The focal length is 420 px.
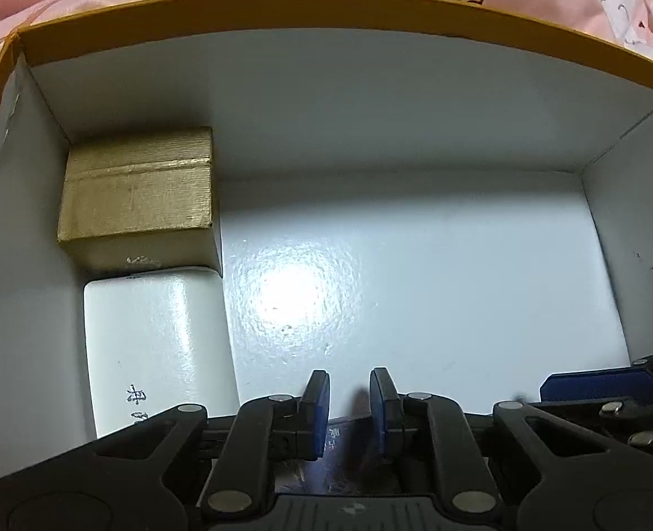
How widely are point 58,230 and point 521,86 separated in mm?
193

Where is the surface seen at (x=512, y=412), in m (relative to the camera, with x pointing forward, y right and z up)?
(0.089, 0.044, -0.035)

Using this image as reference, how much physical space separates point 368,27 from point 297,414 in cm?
12.3

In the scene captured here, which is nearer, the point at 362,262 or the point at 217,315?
the point at 217,315

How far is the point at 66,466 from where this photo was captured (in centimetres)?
6.0

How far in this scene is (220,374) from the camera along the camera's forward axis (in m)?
0.157

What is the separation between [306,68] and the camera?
0.136 meters

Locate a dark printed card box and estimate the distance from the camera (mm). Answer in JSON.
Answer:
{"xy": [335, 460], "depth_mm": 149}

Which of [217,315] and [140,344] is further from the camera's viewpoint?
[217,315]

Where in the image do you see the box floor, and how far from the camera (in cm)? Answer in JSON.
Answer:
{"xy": [436, 271], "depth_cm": 20.7}

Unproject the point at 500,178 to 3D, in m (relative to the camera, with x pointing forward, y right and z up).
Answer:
(0.232, 0.104, 0.053)

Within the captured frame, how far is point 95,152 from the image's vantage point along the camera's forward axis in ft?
0.446

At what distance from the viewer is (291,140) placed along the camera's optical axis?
0.586 ft

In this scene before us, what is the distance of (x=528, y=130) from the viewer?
0.633ft

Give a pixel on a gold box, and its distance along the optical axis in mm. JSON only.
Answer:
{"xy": [139, 199], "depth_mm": 135}

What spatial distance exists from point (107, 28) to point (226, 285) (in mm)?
122

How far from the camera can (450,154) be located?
0.211 meters

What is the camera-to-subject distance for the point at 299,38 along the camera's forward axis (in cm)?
12.3

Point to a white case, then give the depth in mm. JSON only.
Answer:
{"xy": [156, 344], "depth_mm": 148}
